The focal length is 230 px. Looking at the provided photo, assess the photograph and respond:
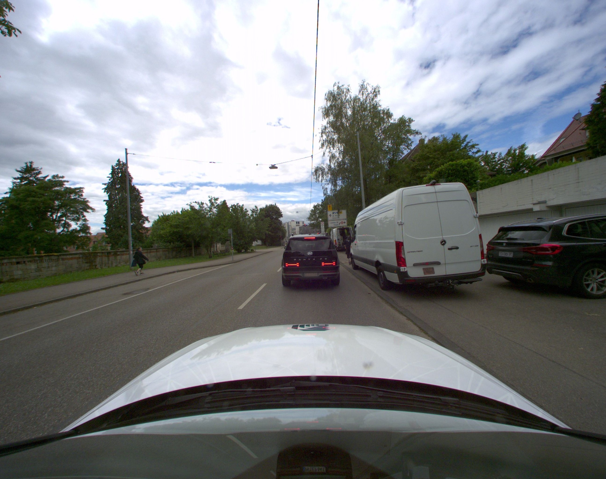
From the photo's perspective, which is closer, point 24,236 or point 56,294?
point 56,294

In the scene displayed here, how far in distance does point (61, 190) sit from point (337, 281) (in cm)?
5213

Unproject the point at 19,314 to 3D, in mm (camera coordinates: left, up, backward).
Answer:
(7979, -2096, -6282)

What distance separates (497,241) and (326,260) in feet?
14.1

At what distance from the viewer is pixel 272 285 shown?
7.65 m

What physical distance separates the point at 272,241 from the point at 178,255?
45.7 metres

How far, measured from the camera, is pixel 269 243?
7374cm

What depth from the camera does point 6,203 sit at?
3327 cm

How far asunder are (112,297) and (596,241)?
13144 mm

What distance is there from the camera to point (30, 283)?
10.7 meters

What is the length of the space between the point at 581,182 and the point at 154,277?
1899cm

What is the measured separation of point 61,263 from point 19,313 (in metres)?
10.3

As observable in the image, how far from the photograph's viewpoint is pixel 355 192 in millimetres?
20172

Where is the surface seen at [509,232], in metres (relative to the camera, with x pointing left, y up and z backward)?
(-5.21, 0.15, -5.83)

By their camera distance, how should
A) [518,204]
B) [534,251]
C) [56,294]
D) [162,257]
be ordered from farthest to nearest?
[162,257], [518,204], [56,294], [534,251]

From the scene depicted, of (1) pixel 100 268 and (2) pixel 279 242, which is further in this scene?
(2) pixel 279 242

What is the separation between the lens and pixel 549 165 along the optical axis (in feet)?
42.8

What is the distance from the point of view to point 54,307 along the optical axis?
6825mm

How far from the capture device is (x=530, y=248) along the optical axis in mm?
4905

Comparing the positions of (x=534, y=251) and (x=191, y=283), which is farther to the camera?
(x=191, y=283)

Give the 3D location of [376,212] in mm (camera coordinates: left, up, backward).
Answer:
(-2051, 740, -6701)

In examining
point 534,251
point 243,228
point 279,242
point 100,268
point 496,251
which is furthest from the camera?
point 279,242

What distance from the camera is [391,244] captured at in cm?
547
